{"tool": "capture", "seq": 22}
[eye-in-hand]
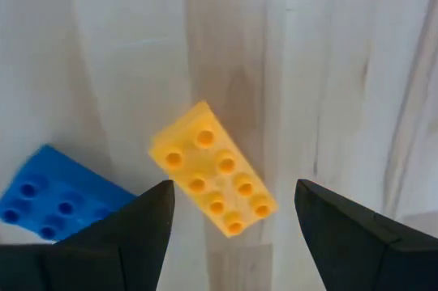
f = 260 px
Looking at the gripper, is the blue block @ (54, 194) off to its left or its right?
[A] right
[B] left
[B] left
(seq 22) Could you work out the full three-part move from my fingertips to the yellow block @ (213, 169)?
left by 9mm, then up by 6mm, then forward by 8mm
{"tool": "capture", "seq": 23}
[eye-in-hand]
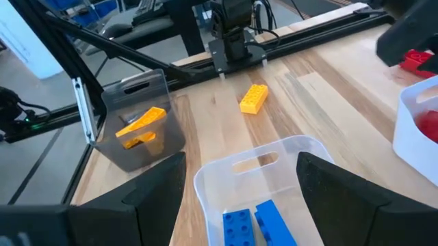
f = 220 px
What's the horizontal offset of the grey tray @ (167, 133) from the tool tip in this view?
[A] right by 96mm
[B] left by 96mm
[B] left by 96mm
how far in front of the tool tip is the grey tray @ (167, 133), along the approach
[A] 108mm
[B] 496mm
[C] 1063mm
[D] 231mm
[D] 231mm
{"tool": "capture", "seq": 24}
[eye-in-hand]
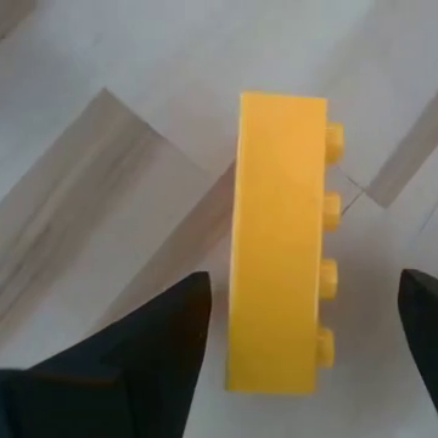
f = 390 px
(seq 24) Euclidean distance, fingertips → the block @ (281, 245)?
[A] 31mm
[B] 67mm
[A] 31mm
